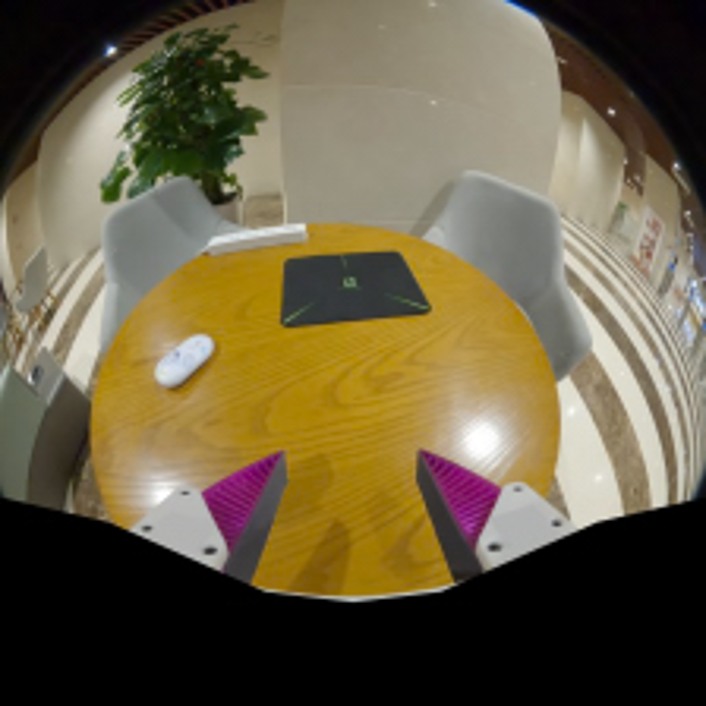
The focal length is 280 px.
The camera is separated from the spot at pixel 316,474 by 10.9in.
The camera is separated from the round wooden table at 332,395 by 13.4in.
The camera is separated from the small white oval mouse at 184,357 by 13.4in.
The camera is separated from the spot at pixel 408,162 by 35.7in.
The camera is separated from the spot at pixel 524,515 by 2.9in.
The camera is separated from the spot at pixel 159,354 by 14.6in.
